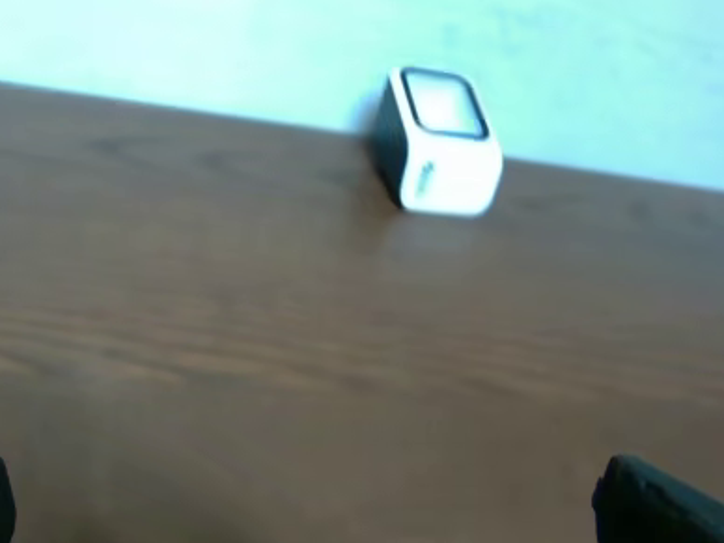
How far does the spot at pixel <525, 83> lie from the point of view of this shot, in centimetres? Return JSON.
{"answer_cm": 63.4}

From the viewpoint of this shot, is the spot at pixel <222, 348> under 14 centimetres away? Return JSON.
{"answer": false}

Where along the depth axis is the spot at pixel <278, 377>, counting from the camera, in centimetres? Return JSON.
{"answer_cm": 32.9}

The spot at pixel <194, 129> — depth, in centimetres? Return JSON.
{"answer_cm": 53.7}

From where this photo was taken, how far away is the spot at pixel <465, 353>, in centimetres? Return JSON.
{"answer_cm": 39.3}

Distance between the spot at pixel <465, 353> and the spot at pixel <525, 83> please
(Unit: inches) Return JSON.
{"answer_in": 14.0}

